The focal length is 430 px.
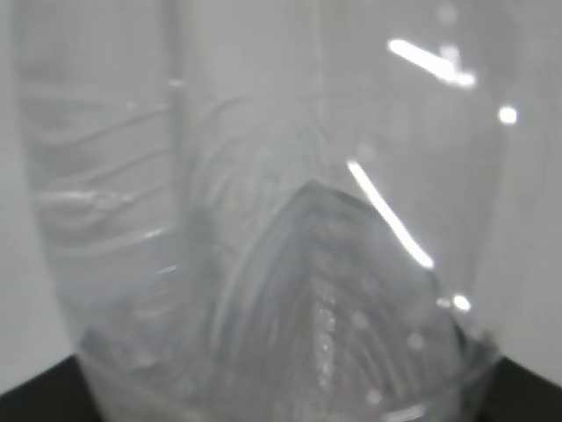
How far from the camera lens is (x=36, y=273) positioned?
0.313 metres

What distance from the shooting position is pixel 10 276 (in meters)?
0.291

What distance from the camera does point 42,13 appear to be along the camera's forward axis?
307 mm

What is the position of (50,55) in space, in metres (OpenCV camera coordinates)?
(-0.169, -0.101, 0.316)

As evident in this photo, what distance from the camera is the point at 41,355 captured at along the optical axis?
0.323 meters

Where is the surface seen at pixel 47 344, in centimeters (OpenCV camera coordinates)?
(-17.8, 11.3, 32.9)

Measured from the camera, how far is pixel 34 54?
303 mm

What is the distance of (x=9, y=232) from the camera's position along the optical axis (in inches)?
11.30

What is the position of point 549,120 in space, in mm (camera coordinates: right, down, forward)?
(224, -63, 365)

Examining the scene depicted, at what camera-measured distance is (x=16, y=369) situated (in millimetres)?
299

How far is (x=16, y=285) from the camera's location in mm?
295

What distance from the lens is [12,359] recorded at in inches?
11.64
